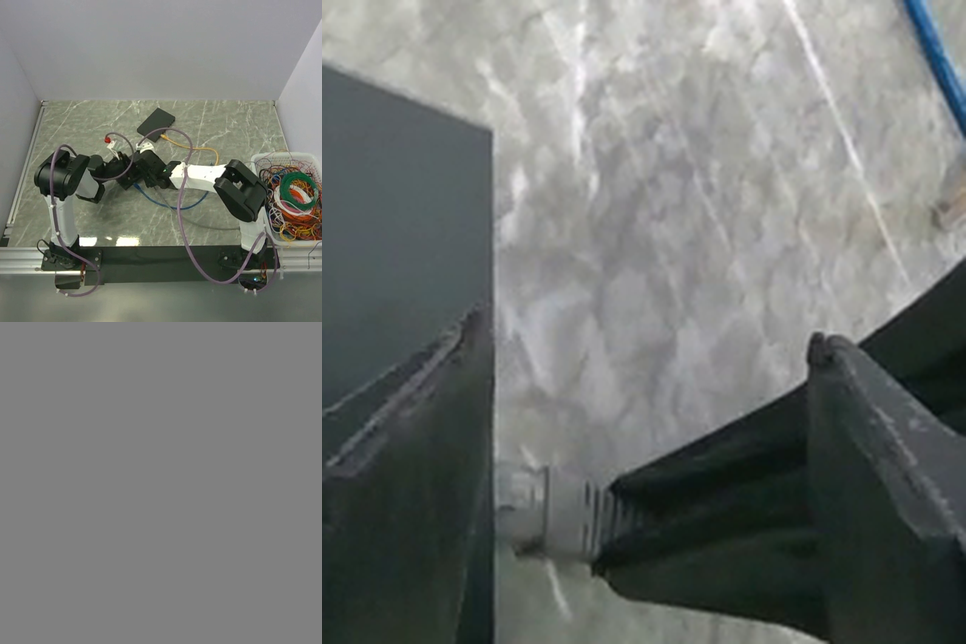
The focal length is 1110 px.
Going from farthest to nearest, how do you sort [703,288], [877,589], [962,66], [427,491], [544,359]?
1. [962,66]
2. [703,288]
3. [544,359]
4. [427,491]
5. [877,589]

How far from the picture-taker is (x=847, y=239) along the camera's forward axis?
0.989 feet

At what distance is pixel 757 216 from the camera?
27.5 centimetres

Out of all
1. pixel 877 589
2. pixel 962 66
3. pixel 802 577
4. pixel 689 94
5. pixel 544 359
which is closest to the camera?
pixel 877 589

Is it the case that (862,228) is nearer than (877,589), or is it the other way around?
(877,589)

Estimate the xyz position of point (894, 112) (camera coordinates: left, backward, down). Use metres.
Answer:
(-0.079, -0.346, -0.067)

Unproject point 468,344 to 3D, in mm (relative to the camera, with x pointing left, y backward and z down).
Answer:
(22, -139, 3)

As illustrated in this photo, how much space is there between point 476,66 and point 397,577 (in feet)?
0.47

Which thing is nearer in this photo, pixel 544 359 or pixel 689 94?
pixel 544 359

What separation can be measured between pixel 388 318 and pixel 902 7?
275 mm

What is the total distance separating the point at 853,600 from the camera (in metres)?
0.10

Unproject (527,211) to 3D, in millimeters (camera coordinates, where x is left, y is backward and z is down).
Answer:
(23, -222, -22)

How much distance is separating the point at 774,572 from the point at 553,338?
0.07 m

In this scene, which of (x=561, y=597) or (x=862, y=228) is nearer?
(x=561, y=597)

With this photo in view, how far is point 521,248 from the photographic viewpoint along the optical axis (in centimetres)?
21.8

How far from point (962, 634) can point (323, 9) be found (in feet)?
0.57

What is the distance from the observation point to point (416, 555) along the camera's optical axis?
11.3 centimetres

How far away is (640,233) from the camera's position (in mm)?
243

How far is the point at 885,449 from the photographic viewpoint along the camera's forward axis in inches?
4.00

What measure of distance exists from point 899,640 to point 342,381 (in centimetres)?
9.2

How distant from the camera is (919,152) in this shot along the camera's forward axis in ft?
1.14

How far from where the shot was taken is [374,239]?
0.539ft

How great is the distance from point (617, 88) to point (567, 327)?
0.07 meters
